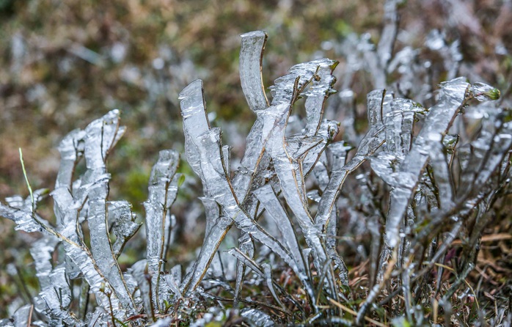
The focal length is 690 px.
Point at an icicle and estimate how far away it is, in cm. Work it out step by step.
Location: (422, 152)
Endpoints: (386, 240), (459, 78)
Size in the image = √((459 − 386)² + (240 − 78)²) = 178 px
Actual size ≈ 11.3 cm
Distance = focal length × actual size ÷ size in the image = 690 × 11.3 ÷ 178 = 43.8 cm
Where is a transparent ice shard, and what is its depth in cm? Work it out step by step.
Location: (97, 202)
Endpoints: (97, 120), (124, 308)
Size in the image = √((124 − 97)² + (308 − 120)²) = 190 px
Actual size ≈ 13.8 cm
Distance = focal length × actual size ÷ size in the image = 690 × 13.8 ÷ 190 = 50.1 cm
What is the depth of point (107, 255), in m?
0.491
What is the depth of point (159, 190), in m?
0.513
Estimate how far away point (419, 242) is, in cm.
43.3
